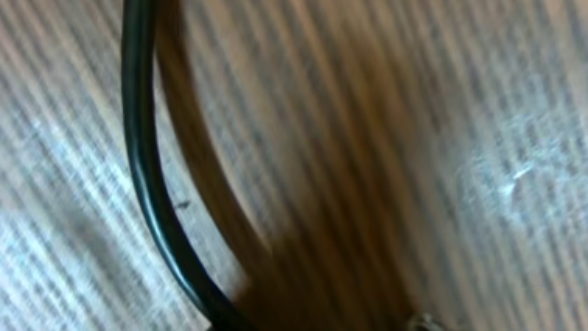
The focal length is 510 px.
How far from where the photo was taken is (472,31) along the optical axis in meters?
0.078

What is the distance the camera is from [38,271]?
9.6cm

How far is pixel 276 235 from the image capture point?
3.56 inches

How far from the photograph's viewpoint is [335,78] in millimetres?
81

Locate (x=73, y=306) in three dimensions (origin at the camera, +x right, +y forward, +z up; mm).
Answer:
(-42, 98, -27)

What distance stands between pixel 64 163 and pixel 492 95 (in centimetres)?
7.3

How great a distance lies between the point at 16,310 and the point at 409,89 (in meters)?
0.084

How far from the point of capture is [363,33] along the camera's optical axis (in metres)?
0.079

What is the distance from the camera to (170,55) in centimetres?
8.2

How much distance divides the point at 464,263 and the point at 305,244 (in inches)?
1.14

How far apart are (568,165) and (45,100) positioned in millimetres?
88

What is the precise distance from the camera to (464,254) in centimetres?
8.9

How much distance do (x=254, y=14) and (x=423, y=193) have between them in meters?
0.041

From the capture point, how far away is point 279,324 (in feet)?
0.315

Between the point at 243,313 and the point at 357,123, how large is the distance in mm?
42

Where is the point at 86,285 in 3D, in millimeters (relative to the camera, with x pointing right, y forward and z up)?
(-39, 96, -22)

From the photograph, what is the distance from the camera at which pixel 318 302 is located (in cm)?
9.4

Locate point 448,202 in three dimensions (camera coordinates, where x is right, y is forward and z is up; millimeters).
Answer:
(27, 86, -7)
